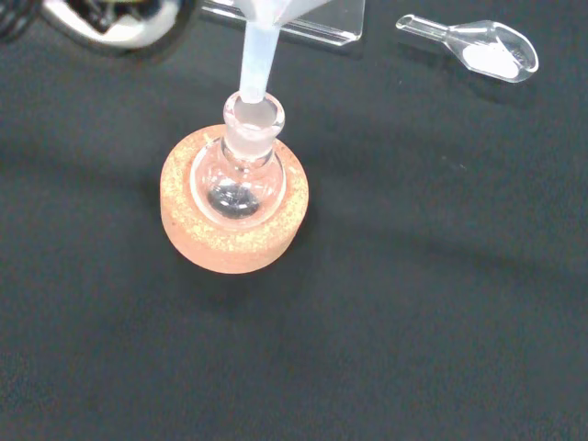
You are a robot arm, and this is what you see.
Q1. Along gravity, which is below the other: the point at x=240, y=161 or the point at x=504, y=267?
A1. The point at x=504, y=267

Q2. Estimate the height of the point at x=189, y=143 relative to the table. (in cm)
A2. 3.1 centimetres

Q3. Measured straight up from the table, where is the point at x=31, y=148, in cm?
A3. 0.0 centimetres

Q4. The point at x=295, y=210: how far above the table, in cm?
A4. 3.0 centimetres

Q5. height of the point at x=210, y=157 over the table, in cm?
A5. 4.5 centimetres

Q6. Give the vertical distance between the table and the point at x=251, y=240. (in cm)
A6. 2.9 centimetres

